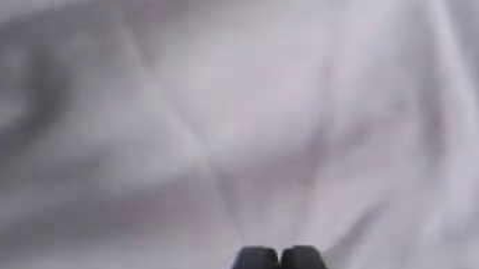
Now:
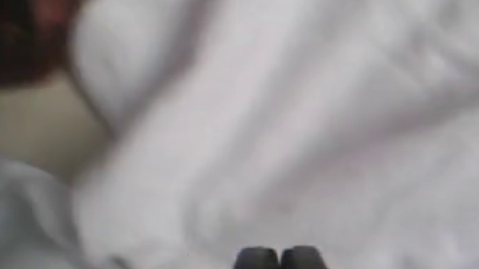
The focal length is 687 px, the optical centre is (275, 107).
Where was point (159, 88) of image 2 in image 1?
out of view
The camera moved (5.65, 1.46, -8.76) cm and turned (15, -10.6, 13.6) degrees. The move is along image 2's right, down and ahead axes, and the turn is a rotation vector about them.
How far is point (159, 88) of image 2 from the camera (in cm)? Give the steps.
In image 1: out of view, so can't triangulate
Estimated depth ≈ 24.4 cm
